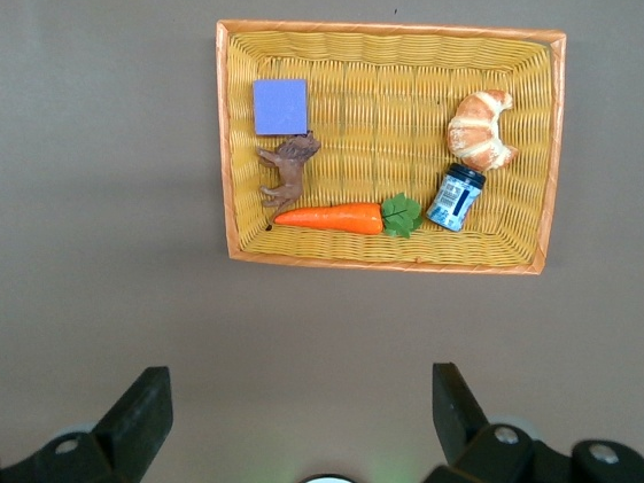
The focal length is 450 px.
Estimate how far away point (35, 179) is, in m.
0.606
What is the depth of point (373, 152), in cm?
58.0
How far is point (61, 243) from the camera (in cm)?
62.2
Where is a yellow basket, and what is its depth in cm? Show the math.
Position in the image: (388, 84)
Edges: (221, 141), (559, 153)
Size in pixels = sqrt((559 - 221)^2 + (153 - 141)^2) = 338 px
Actual size ≈ 39.6 cm
Distance = focal length * actual size / size in pixels = 450 * 39.6 / 338 = 52.7 cm
